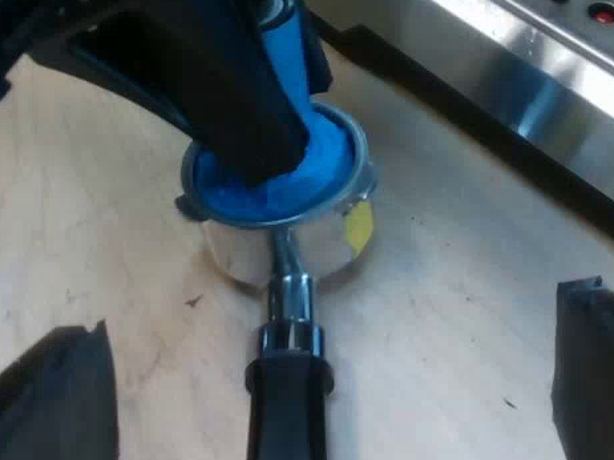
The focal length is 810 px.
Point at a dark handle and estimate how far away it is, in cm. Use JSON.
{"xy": [286, 418], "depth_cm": 21.7}
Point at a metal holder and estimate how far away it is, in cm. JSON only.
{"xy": [283, 239], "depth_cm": 24.3}
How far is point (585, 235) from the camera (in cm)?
28.3
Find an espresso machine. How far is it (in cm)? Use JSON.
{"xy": [574, 48], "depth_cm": 26.4}
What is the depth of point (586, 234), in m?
0.284
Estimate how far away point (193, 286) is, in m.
0.272
